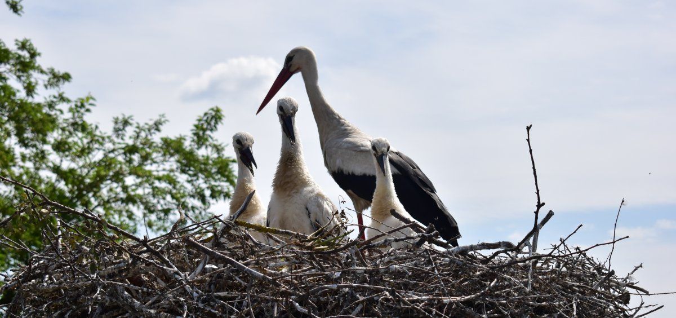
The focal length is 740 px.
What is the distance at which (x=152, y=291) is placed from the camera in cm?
360

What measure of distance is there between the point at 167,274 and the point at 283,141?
228cm

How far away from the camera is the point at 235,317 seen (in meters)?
3.35

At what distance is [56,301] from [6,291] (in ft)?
0.93

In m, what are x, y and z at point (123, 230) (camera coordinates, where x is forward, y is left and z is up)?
(3.59, 1.03, -0.35)

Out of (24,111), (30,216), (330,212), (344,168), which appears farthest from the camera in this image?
(24,111)

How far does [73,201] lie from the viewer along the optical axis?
13.6m

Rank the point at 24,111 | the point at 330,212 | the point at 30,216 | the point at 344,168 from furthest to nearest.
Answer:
the point at 24,111, the point at 344,168, the point at 330,212, the point at 30,216

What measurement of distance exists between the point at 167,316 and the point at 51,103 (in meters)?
11.9

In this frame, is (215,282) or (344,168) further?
(344,168)

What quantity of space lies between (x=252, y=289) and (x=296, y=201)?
1784 mm

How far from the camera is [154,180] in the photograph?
13828 mm

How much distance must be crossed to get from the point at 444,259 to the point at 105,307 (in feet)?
5.62

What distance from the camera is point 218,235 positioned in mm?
3713

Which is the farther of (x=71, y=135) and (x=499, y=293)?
(x=71, y=135)

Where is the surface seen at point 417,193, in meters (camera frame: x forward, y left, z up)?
(7.04, -0.75, -0.32)

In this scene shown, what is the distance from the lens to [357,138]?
748cm

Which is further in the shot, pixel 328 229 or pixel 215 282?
pixel 328 229

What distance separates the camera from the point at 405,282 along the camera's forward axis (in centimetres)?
357

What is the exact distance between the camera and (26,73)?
1383 cm

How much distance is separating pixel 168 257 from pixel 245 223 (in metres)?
0.45

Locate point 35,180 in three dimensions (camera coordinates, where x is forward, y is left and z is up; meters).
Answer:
(13.46, 5.46, -0.38)

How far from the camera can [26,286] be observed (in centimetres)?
380
